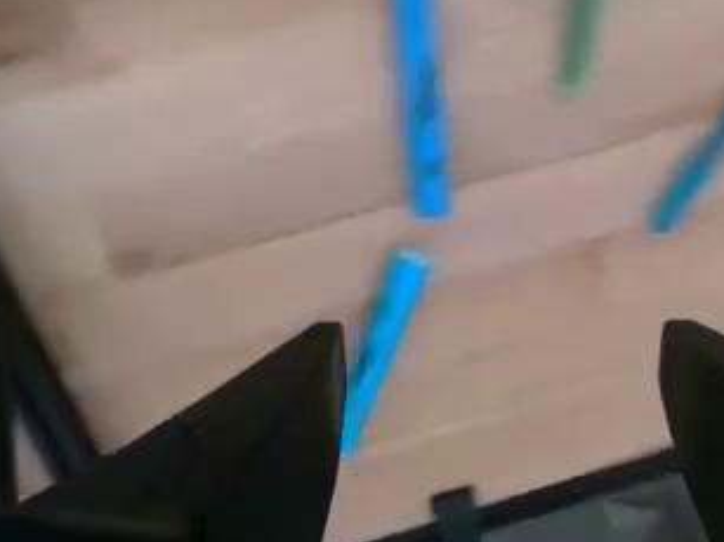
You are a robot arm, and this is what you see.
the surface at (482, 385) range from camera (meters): 0.422
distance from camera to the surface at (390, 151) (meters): 0.358
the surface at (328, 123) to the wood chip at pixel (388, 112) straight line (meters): not visible
